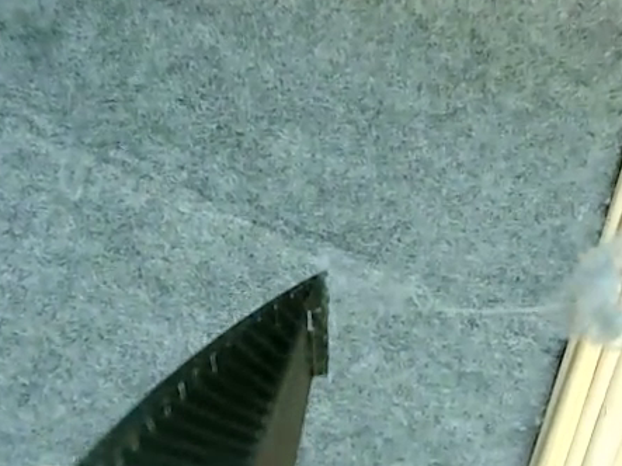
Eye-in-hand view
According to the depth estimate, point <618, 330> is 20.9 centimetres from the camera.
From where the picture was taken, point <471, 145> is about 21.0 centimetres away.
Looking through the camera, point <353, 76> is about 21.1 centimetres away.
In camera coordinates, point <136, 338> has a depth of 23.3 centimetres.
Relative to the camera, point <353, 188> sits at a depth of 21.7 centimetres.
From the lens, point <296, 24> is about 21.0 centimetres away.
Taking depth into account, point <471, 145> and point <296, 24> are 7.1 centimetres apart.
